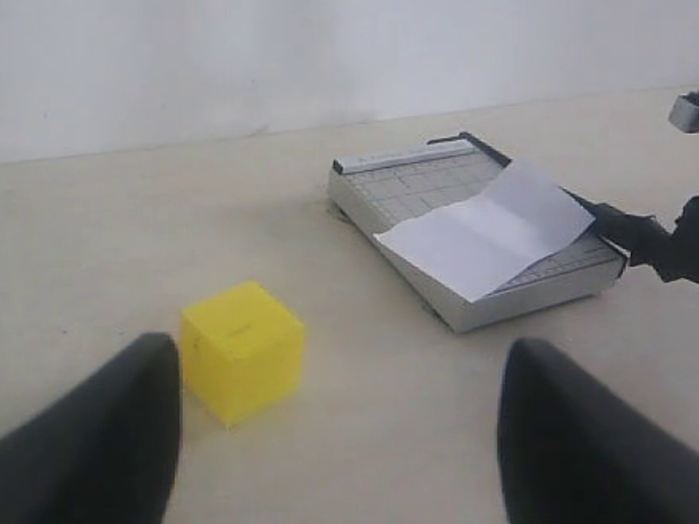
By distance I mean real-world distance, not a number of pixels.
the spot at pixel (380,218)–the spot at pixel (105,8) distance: 0.319 m
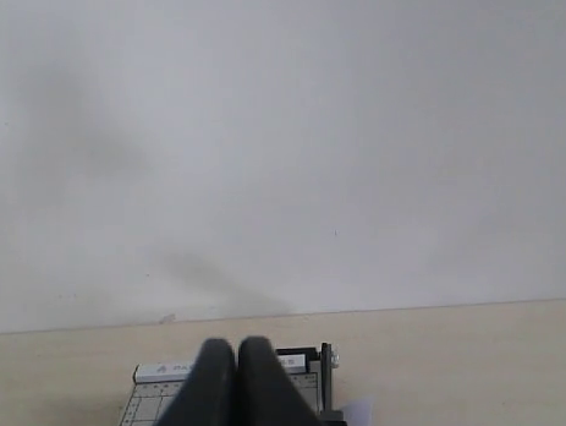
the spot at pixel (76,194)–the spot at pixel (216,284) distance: 0.192 m
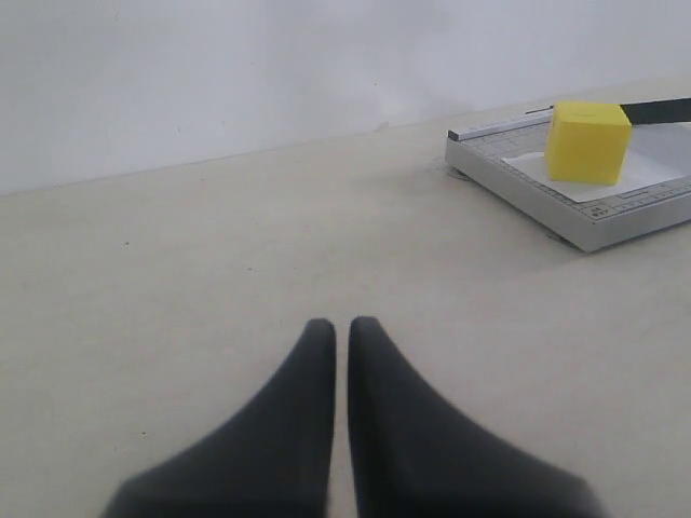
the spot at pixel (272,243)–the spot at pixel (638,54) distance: 0.724 m
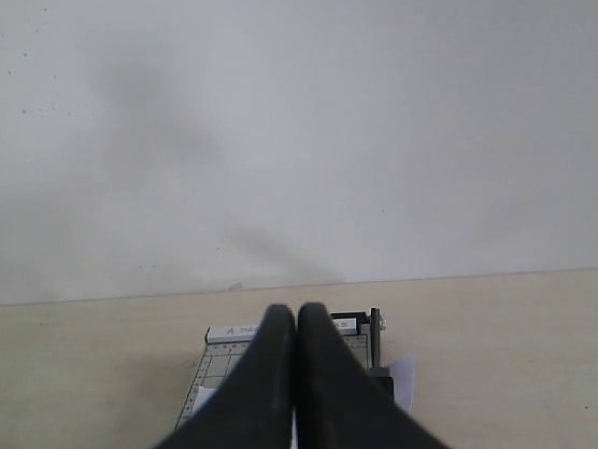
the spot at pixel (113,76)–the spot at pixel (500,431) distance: 0.547 m
